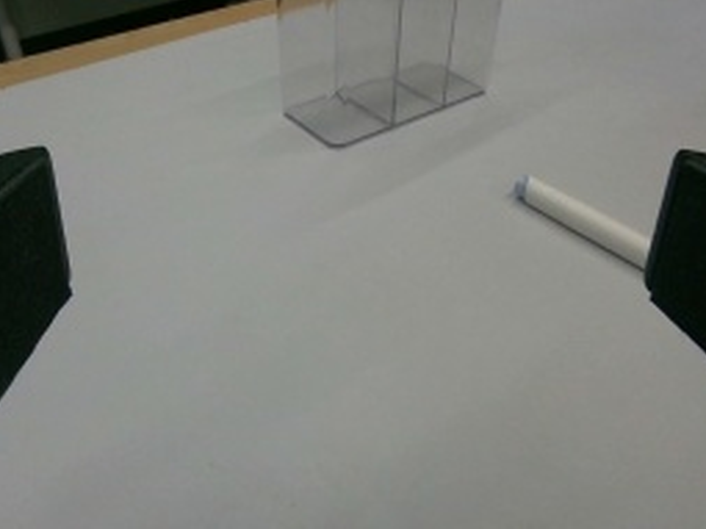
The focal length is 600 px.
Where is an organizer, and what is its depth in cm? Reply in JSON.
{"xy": [391, 29], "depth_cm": 32.9}
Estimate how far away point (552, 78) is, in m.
0.417
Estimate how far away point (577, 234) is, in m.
0.278
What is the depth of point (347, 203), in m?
0.305
